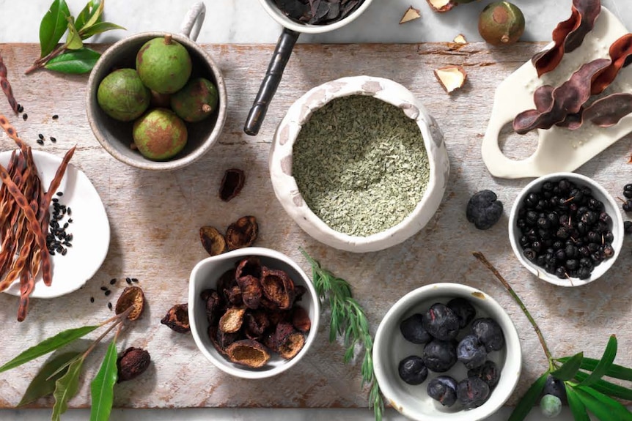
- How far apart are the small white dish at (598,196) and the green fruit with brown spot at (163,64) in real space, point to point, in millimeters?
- around 258 millimetres
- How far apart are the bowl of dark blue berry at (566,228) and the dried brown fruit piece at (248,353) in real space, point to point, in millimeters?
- around 195 millimetres
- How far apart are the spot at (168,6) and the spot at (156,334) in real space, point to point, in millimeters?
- around 199 millimetres
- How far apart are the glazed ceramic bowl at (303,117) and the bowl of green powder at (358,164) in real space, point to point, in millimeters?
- around 43 millimetres
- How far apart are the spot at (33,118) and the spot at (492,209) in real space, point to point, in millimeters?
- around 280 millimetres
